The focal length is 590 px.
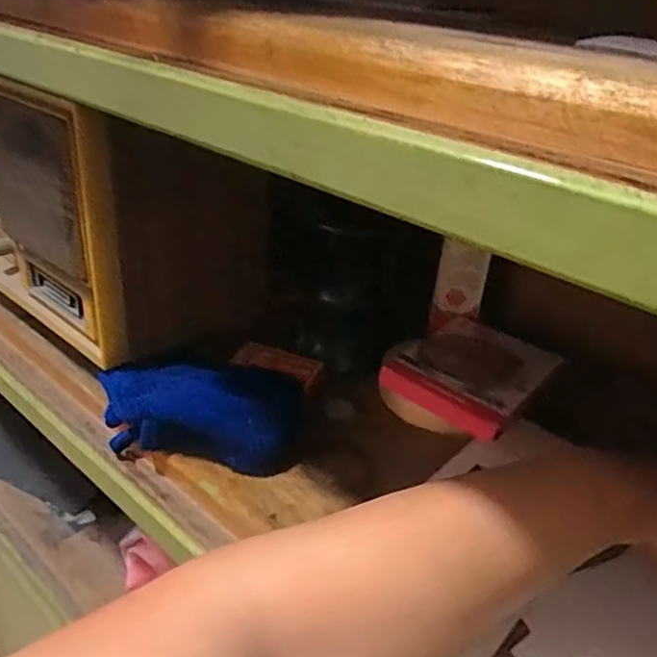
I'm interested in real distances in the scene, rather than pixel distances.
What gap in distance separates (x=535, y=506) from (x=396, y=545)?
89mm

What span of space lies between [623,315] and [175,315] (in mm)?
422

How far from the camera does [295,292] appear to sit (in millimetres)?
516

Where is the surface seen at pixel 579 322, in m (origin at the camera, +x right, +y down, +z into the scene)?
(0.250, -0.006, 0.591)

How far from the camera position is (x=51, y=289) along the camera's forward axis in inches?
18.71

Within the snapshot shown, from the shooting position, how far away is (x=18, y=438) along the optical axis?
0.89 metres

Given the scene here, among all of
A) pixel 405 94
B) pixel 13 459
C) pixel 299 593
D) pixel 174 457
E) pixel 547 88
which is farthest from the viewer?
pixel 13 459

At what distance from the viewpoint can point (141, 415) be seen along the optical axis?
402mm

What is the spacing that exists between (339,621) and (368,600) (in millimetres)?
14

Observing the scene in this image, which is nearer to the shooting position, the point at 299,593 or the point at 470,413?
the point at 299,593

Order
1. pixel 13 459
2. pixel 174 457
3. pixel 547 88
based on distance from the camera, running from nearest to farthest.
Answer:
pixel 547 88 → pixel 174 457 → pixel 13 459

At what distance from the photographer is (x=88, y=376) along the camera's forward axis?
0.49 m

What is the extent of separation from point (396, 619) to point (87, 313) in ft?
1.05

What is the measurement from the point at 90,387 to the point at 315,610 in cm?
33.4

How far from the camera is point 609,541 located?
293 millimetres

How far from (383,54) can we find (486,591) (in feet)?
0.70

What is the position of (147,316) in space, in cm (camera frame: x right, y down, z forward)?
(-16.0, -1.0, 52.5)

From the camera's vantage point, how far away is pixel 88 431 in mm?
457

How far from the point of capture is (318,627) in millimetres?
218

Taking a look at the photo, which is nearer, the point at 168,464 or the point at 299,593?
the point at 299,593

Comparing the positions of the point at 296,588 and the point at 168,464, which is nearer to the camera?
the point at 296,588

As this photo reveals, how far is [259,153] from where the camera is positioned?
8.38 inches

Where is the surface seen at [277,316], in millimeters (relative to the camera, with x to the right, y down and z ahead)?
(-45, -10, 528)
